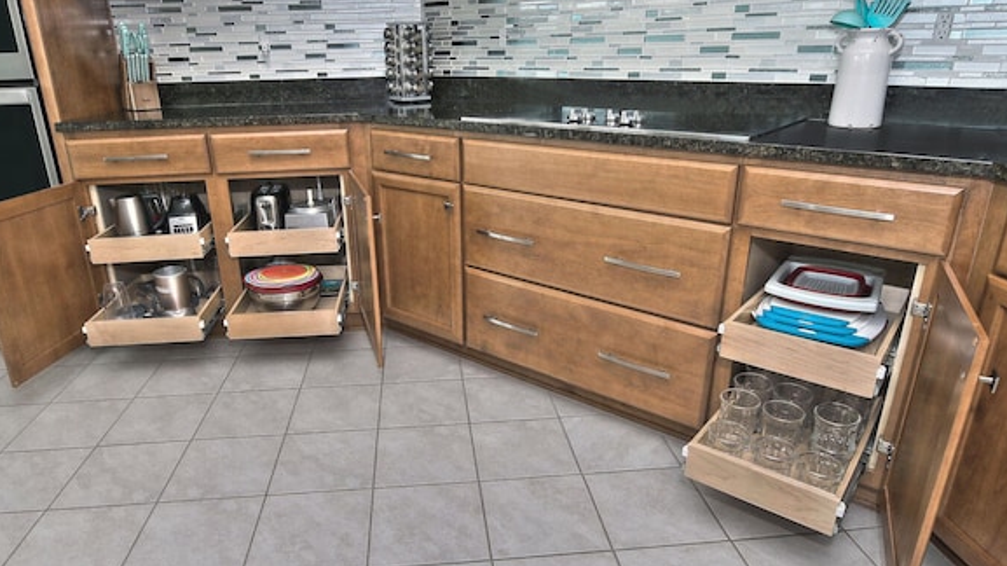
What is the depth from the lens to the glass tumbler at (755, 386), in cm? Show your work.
Edges: (734, 375), (772, 395)
Physical size across the line of sight ≈ 10.8 cm
Apparent size = √((772 - 734)² + (395 - 375)²) = 43 px
Focal length ≈ 660 px
Distance from the camera = focal length · physical size / apparent size = 660 · 10.8 / 43 = 165.8 cm
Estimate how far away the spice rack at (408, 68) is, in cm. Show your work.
Edges: (406, 22), (409, 104)
Physical size across the line of sight ≈ 32.7 cm
Apparent size = √((409 - 406)² + (104 - 22)²) = 82 px
Distance from the camera = focal length · physical size / apparent size = 660 · 32.7 / 82 = 263.2 cm
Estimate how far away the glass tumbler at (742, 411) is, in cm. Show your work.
Edges: (719, 396), (758, 416)
Physical size across the line of sight ≈ 10.8 cm
Apparent size = √((758 - 719)² + (416 - 396)²) = 44 px
Distance from the camera = focal length · physical size / apparent size = 660 · 10.8 / 44 = 162.0 cm
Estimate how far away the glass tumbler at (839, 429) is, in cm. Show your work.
Edges: (838, 401), (839, 457)
Physical size across the line of sight ≈ 13.0 cm
Apparent size = √((839 - 838)² + (457 - 401)²) = 56 px
Distance from the camera = focal length · physical size / apparent size = 660 · 13.0 / 56 = 153.2 cm
